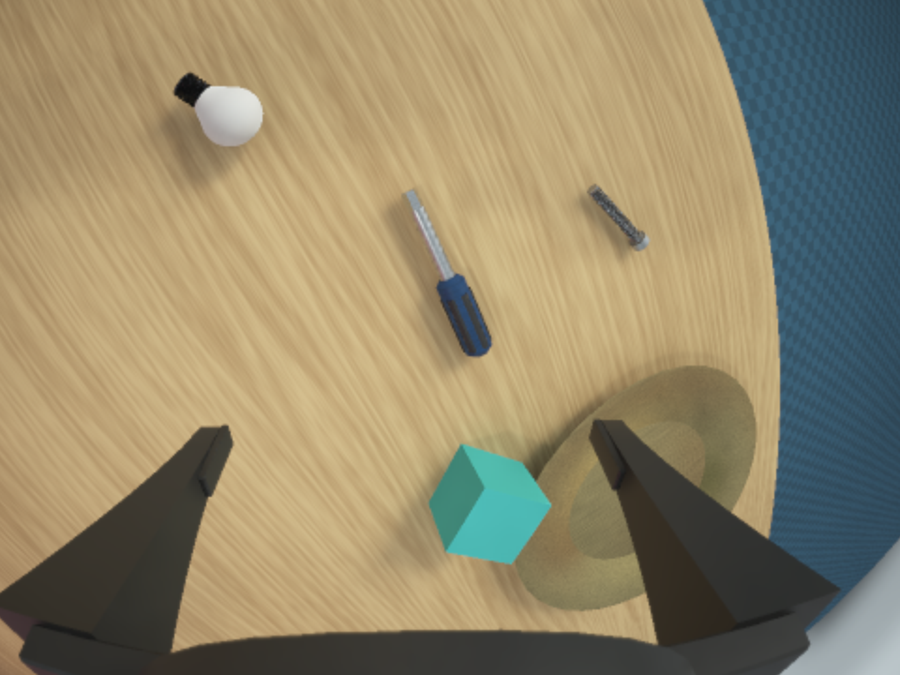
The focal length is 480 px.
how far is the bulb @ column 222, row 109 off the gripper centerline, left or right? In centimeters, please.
Left: 8.0 centimeters.
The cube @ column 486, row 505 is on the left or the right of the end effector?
Right.
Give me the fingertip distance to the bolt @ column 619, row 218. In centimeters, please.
Approx. 22.0 centimeters.
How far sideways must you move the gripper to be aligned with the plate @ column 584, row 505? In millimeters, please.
Right: 133 millimeters.
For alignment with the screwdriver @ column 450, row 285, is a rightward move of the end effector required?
Yes.
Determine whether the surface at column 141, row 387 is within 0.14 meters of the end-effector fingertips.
No.
